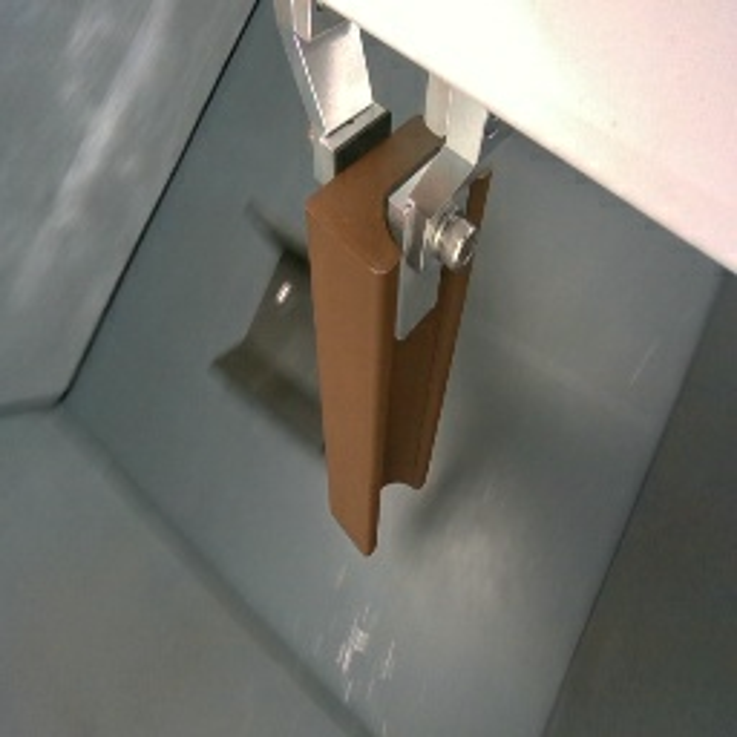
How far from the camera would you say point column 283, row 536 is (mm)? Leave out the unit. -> 378
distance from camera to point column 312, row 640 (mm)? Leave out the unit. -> 355
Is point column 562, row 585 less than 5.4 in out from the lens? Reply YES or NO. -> NO.
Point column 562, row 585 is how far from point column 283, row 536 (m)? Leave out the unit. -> 0.217
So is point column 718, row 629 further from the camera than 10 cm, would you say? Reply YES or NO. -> YES.
